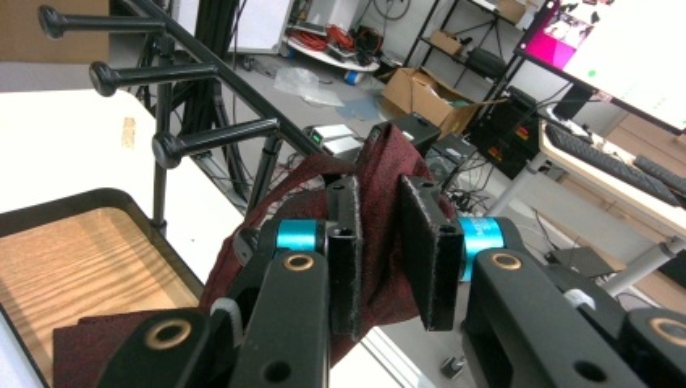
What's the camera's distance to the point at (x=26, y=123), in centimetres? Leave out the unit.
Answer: 36.5
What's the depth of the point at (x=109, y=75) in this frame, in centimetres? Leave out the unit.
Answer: 12.7
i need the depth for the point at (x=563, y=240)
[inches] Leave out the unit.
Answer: 81.7
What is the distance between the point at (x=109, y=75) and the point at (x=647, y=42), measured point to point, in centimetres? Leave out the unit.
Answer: 147.9
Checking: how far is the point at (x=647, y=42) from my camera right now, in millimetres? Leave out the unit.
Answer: 1092
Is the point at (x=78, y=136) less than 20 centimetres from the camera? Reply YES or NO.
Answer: NO
